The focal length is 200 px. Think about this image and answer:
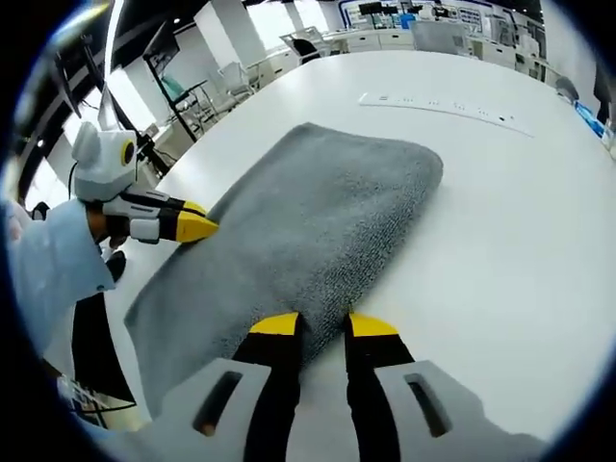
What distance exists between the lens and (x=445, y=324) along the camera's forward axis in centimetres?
9.7

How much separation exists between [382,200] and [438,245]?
0.054 meters

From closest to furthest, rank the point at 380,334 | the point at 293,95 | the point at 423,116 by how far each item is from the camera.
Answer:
the point at 380,334 → the point at 423,116 → the point at 293,95

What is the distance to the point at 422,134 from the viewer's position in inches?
7.97

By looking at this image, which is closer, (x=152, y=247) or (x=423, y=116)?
(x=423, y=116)

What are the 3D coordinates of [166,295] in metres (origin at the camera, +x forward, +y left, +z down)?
(0.156, 0.155, 0.074)

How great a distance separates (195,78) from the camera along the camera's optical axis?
9.460 feet

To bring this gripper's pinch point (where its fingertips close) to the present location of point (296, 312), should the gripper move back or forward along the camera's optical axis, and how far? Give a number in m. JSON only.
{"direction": "back", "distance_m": 0.019}

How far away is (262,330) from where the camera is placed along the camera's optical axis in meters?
0.085

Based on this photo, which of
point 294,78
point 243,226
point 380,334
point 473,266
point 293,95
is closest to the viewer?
point 380,334

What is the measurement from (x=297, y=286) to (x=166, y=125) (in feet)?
8.600

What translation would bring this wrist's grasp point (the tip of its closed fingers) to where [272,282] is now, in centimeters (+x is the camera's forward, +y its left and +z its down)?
(0.2, 4.1, -1.6)

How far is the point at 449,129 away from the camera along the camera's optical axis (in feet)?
0.638

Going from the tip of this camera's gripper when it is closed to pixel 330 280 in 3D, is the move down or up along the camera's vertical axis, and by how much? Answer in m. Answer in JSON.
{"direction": "up", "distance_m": 0.022}

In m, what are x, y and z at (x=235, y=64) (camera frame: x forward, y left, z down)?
(2.214, 1.271, -2.475)

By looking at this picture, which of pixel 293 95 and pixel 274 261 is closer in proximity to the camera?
pixel 274 261

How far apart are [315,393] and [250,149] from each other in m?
0.327

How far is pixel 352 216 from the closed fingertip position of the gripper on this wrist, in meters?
0.063

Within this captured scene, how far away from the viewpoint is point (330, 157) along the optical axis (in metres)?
0.183

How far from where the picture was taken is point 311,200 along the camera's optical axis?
6.38 inches

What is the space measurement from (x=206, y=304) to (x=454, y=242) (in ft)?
0.653

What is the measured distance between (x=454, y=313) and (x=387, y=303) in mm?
47

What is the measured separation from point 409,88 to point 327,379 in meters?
0.433

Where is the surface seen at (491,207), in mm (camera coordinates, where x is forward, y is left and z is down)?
(126, -149, -14)

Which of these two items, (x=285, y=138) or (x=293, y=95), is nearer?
(x=285, y=138)

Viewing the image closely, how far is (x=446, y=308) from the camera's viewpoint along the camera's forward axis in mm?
103

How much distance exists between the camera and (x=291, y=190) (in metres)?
0.177
